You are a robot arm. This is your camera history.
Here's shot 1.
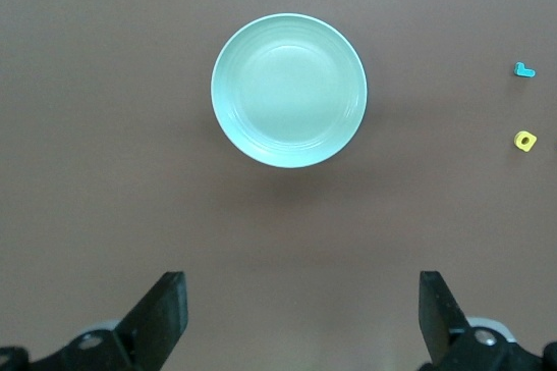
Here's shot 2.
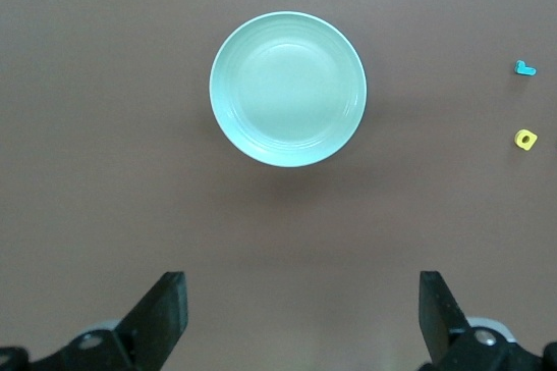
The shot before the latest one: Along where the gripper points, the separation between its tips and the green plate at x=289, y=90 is 0.368 m.
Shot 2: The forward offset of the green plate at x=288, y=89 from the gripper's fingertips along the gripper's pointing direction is 0.365 m.
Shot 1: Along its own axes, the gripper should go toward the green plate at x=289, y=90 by 0.042 m left and 0.084 m up.
